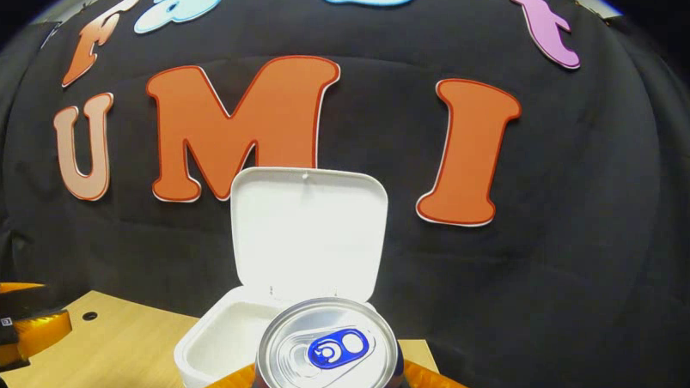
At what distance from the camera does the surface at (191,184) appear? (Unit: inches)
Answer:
18.3 inches
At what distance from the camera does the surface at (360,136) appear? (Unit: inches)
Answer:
17.5 inches
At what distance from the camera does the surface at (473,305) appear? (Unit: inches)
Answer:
21.8 inches
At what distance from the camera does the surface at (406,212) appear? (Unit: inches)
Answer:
19.1 inches
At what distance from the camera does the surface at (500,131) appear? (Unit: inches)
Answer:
16.9 inches
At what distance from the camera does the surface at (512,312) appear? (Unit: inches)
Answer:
19.9 inches
